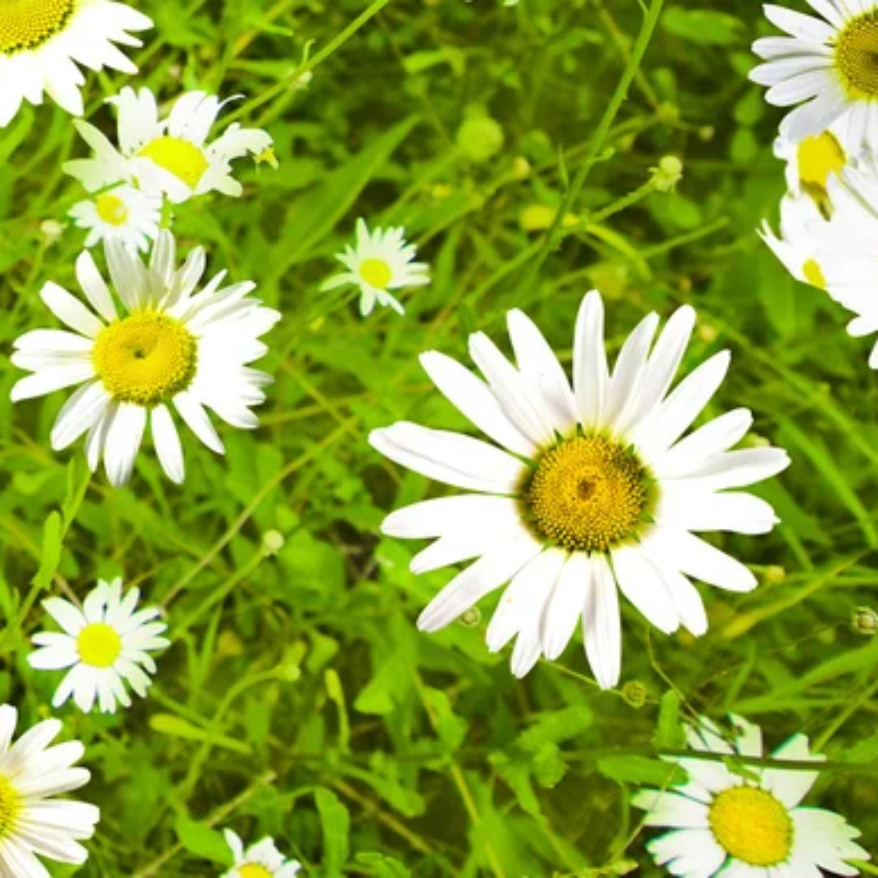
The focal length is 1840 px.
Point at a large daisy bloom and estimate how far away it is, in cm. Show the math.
Location: (582, 487)
Edge pixels: (383, 528), (781, 451)
Apparent size = √((781 - 383)² + (528 - 451)²) = 405 px
Actual size ≈ 5.0 cm
Depth = focal length · actual size / apparent size = 1840 · 5.0 / 405 = 22.7 cm
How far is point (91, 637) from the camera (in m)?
0.259
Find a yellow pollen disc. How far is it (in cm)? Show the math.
Location: (587, 494)
Edge pixels: (526, 510), (648, 480)
Apparent size = √((648 - 526)² + (510 - 480)²) = 126 px
Actual size ≈ 1.5 cm
Depth = focal length · actual size / apparent size = 1840 · 1.5 / 126 = 21.9 cm
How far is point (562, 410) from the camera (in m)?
0.227
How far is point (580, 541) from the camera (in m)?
0.228
